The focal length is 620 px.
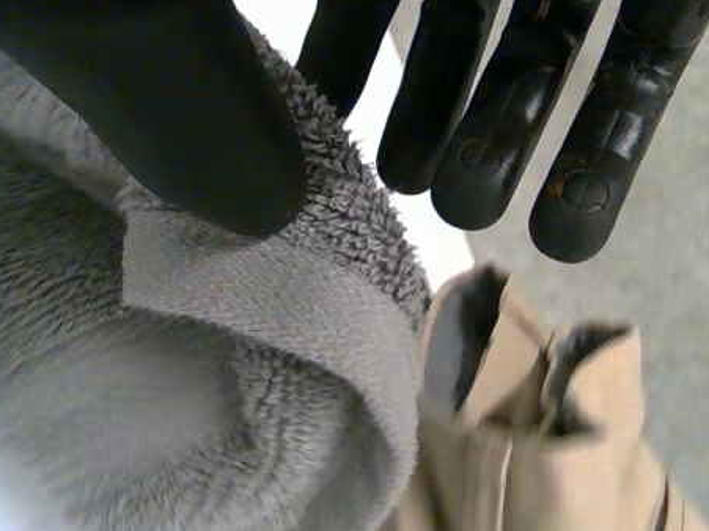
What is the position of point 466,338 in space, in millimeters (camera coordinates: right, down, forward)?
(52, 34, 286)

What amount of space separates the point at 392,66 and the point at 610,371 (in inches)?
16.29

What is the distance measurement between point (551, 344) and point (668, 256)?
335mm

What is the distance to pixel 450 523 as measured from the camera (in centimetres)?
18.5

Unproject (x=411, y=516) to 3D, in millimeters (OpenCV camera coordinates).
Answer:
(17, 76, 190)

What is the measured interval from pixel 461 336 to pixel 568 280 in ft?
1.147

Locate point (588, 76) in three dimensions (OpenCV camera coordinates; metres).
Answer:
(0.211, -0.171, 0.543)

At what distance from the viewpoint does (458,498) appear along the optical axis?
18.0 cm

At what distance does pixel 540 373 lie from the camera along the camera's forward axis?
26.6cm

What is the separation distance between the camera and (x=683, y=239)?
545 mm

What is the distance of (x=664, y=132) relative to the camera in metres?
0.529

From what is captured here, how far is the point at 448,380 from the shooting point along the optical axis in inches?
9.82

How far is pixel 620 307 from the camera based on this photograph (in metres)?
0.583

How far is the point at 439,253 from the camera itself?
54.6cm

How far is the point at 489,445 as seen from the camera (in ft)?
0.573

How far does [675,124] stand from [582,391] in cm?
39.8
